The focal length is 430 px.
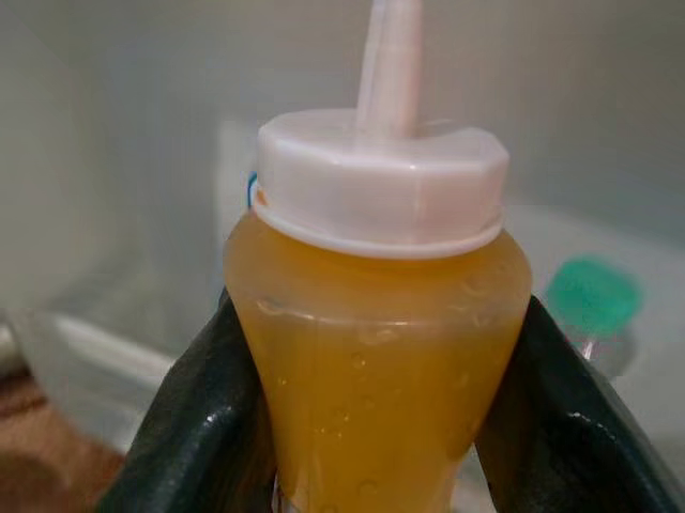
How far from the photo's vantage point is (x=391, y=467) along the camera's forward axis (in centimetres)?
6.4

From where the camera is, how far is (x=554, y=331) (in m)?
0.066

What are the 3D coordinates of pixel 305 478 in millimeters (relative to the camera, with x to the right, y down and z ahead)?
(-6, 35, 66)

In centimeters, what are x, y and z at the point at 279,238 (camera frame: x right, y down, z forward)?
(-0.9, -0.2, 6.1)

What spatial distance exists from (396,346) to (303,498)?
3.3 cm

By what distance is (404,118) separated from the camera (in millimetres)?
63

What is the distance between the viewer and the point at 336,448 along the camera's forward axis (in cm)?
6.2

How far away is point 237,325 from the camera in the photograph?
0.210 ft

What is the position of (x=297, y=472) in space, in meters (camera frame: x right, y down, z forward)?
(-0.007, 0.034, 0.066)

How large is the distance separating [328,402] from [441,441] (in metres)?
0.019

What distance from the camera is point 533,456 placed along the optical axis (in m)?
0.061

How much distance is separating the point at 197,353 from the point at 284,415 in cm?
1.5

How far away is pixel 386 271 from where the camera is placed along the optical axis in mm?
58

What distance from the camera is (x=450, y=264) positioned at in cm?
6.0

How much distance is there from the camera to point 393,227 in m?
0.057
